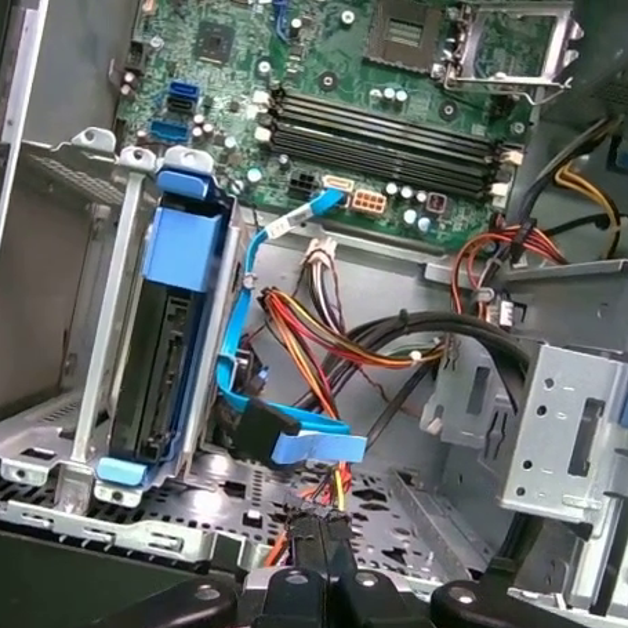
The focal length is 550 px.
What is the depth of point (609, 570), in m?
0.200
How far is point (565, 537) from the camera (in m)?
0.208
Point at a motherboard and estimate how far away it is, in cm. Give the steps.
Position in the image: (309, 91)
Endpoints: (131, 49), (523, 142)
Apparent size = √((523 − 131)² + (142 − 49)²) = 403 px
Physical size ≈ 24.1 cm
Depth = focal length × physical size / apparent size = 550 × 24.1 / 403 = 32.9 cm
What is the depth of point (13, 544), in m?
0.185
